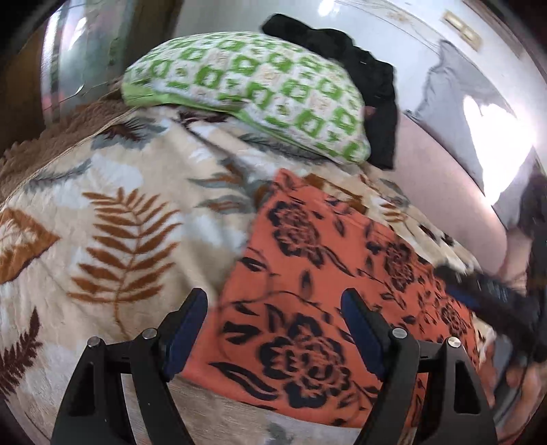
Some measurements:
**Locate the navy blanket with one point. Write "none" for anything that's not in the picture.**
none

